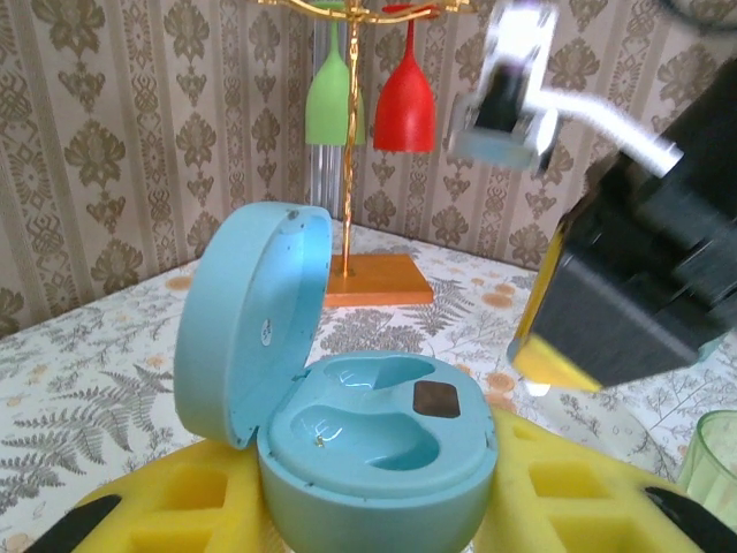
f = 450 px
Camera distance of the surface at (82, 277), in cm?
51.3 centimetres
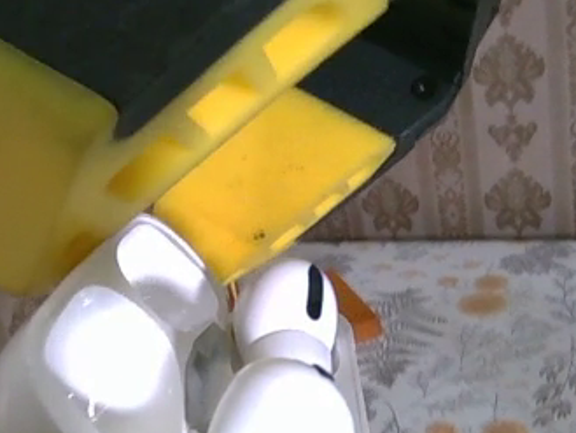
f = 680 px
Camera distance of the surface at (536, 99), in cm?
68.6 centimetres
